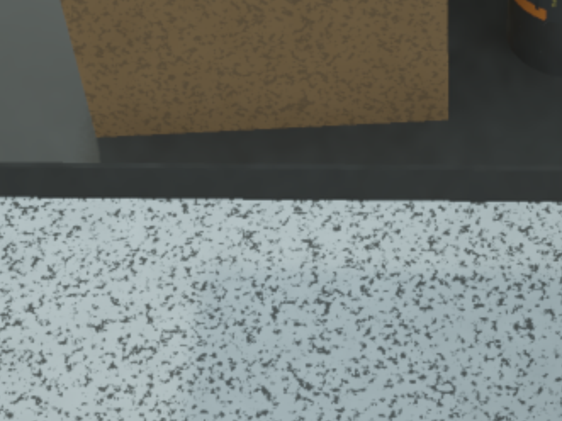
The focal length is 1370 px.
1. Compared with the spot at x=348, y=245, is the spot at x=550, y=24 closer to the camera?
Yep
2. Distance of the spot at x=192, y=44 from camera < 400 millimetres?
Nope
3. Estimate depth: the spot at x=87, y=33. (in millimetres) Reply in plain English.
Looks like 725 millimetres.
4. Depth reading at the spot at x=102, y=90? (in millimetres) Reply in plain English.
Maybe 756 millimetres.
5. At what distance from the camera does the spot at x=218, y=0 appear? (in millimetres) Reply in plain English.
706 millimetres from the camera.
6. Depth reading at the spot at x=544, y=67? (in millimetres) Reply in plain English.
About 783 millimetres.
